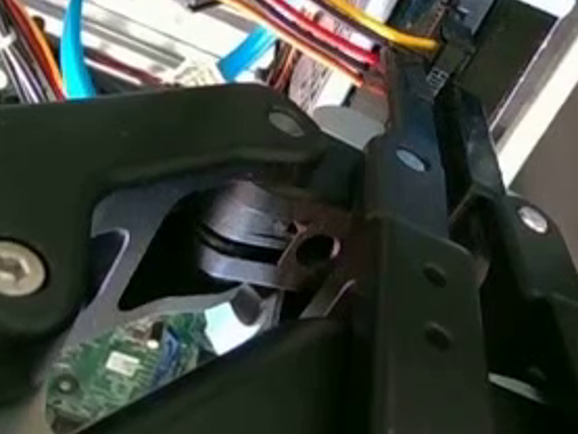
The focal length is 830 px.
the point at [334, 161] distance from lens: 5 inches
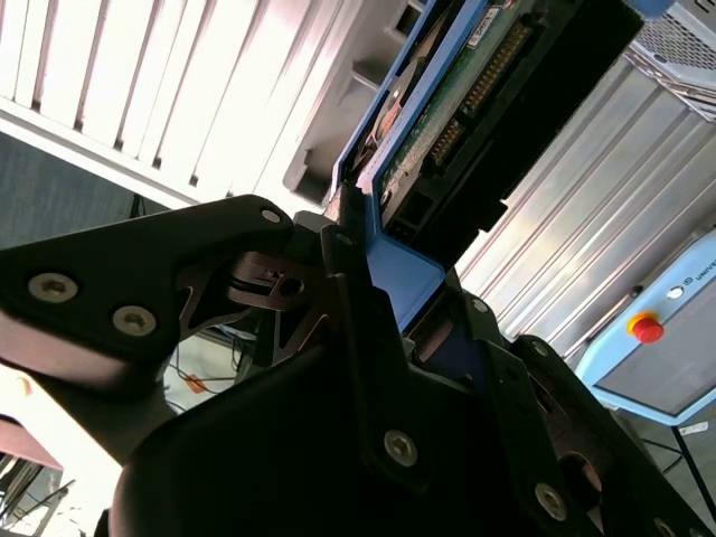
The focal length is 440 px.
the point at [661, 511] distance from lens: 3 inches
